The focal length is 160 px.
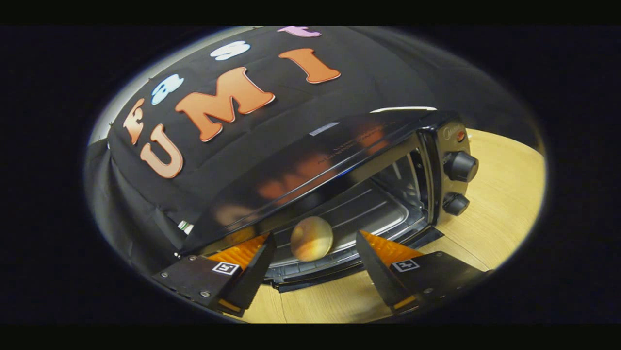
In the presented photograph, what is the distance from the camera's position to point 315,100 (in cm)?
57.1

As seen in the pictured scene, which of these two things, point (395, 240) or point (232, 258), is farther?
point (395, 240)

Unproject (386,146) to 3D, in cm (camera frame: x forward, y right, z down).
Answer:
(10.1, 5.1, -2.8)

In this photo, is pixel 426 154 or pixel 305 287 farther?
pixel 305 287

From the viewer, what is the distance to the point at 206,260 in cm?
7.3

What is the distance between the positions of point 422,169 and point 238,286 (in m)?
0.171

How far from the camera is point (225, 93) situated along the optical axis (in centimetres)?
49.1

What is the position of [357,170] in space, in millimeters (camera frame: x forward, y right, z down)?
(104, 29, -9)

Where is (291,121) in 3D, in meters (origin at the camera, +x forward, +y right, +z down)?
(0.603, -0.094, -0.281)

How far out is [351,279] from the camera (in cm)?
20.1

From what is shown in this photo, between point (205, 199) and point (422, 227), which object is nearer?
point (422, 227)

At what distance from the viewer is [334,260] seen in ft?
0.668

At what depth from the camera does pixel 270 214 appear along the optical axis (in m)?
0.108

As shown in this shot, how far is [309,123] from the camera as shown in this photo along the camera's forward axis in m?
0.617

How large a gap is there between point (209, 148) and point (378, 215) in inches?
28.64

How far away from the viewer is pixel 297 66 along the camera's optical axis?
1.586 feet

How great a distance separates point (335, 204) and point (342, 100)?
1.774 feet

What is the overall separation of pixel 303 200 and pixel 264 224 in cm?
3.7

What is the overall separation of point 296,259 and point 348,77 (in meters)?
0.741

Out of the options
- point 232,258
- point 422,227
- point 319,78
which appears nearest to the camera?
point 232,258

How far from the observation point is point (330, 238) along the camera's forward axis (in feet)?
0.642

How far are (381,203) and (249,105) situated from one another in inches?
24.84

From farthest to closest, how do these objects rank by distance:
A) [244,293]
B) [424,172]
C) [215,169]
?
[215,169] > [424,172] > [244,293]
